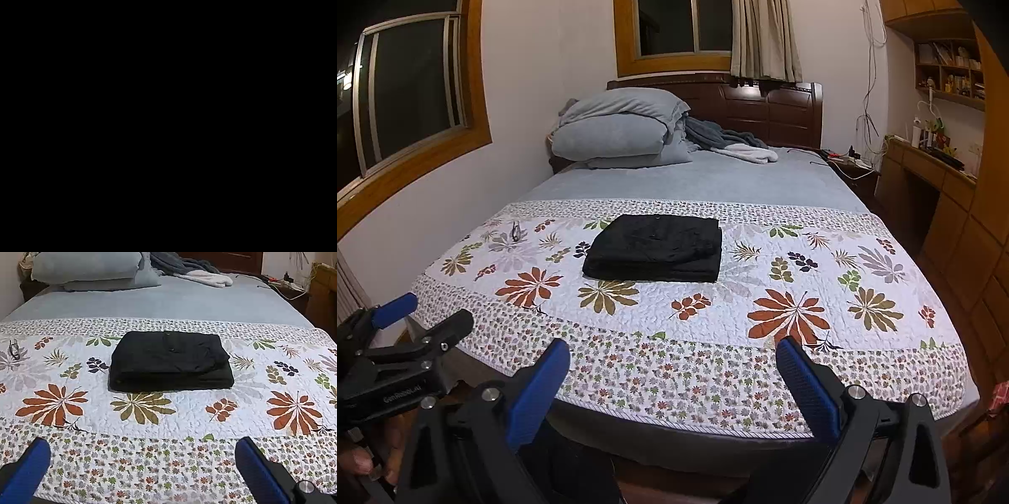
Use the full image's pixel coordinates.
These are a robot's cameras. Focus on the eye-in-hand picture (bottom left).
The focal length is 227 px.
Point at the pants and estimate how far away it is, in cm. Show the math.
Location: (171, 361)
Endpoints: (111, 362), (228, 361)
Size in pixels = √((228 - 111)² + (362 - 361)²) = 117 px
Real size ≈ 31.9 cm
Distance from the camera = focal length · real size / size in pixels = 227 · 31.9 / 117 = 61.9 cm
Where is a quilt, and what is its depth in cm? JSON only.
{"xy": [252, 408], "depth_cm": 50.3}
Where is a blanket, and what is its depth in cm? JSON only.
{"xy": [188, 267], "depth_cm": 154.0}
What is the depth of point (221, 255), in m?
1.807
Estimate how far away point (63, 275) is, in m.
1.238
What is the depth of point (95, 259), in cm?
118.6
